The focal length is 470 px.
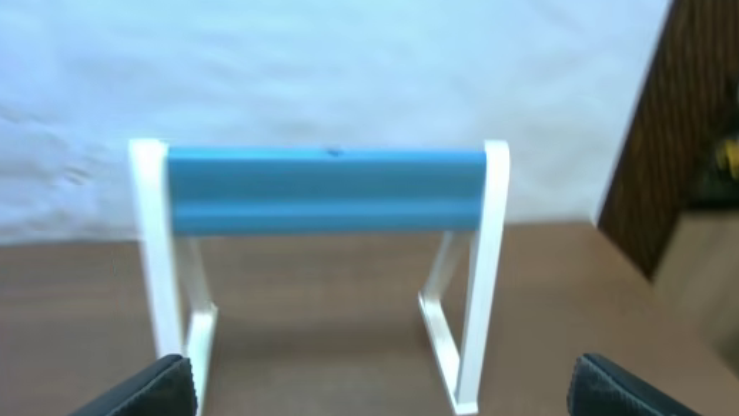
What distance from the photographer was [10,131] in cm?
57.7

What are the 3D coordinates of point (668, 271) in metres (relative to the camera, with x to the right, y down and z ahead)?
(0.710, 0.151, 1.083)

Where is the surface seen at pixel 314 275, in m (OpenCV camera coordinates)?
(-0.076, 0.095, 0.652)

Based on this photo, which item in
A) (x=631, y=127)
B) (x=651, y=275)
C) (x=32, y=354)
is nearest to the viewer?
(x=32, y=354)

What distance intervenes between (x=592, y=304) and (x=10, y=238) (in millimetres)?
816

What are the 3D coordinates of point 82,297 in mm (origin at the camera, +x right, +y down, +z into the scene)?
(-356, 111, 583)

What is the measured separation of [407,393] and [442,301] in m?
0.155

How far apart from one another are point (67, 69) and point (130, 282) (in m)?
0.269

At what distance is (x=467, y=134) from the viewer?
27.76 inches

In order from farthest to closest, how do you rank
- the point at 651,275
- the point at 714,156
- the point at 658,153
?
1. the point at 651,275
2. the point at 714,156
3. the point at 658,153

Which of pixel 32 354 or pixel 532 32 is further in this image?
pixel 532 32

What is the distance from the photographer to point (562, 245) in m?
0.758

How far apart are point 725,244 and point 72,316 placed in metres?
1.302

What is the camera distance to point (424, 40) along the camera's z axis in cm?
61.8

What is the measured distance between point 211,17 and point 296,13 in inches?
3.86

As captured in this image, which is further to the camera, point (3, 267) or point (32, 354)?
point (3, 267)

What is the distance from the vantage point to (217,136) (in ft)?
2.072

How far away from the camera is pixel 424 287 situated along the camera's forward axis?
651 mm

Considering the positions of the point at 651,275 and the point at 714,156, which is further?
the point at 651,275

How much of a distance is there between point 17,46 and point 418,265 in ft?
1.831

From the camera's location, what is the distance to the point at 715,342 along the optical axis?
4.226 ft

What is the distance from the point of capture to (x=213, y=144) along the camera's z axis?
63.7cm

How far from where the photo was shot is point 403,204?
0.395 m
